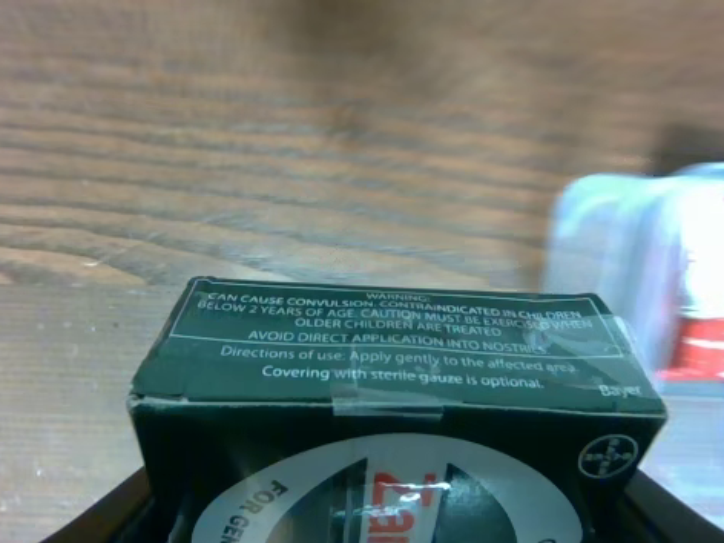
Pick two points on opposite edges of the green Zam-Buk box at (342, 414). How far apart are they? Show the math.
Physical size ≈ 6.2 cm
Edge pixels: (132, 414), (664, 414)
Size in pixels = 664 - 132 = 532 px
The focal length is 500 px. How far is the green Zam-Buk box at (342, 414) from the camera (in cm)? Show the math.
Depth = focal length · physical size / size in pixels = 500 · 6.2 / 532 = 5.8 cm
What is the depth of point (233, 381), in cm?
5.8
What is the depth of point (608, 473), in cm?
6.2
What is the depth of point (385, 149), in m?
0.23
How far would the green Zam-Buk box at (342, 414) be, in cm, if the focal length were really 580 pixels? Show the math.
Depth = focal length · physical size / size in pixels = 580 · 6.2 / 532 = 6.8 cm
